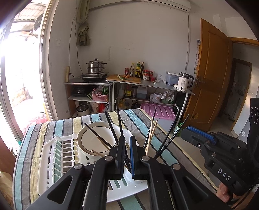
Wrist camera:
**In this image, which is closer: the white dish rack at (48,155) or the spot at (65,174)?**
the spot at (65,174)

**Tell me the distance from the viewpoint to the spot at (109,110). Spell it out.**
one hundred fifty-one centimetres

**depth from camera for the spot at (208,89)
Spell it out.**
one hundred fifteen centimetres

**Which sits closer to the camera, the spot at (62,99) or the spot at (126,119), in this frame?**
the spot at (126,119)

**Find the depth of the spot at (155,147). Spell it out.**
thirty-nine centimetres

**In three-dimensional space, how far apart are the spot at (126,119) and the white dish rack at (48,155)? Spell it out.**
forty-two centimetres

